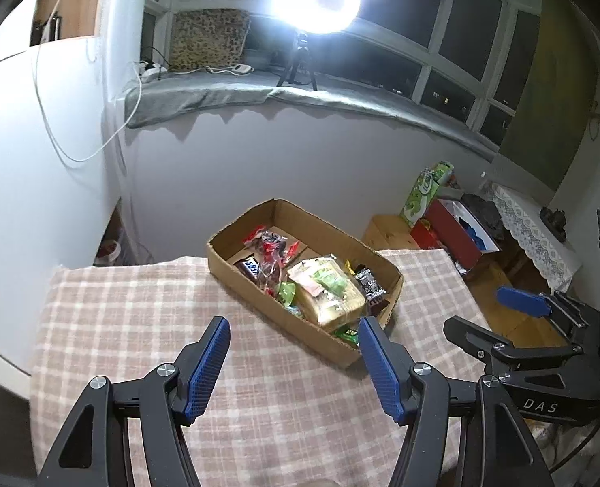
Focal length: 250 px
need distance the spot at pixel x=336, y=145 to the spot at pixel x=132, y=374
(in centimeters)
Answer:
78.2 cm
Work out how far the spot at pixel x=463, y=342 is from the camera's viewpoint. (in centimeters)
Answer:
12.6 cm
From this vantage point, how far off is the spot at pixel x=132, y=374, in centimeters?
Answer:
23.0 cm
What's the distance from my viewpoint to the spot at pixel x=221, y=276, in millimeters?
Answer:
348 mm
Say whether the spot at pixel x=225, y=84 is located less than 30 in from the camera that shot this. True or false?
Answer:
True
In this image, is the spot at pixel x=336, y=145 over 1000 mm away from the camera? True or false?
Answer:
False
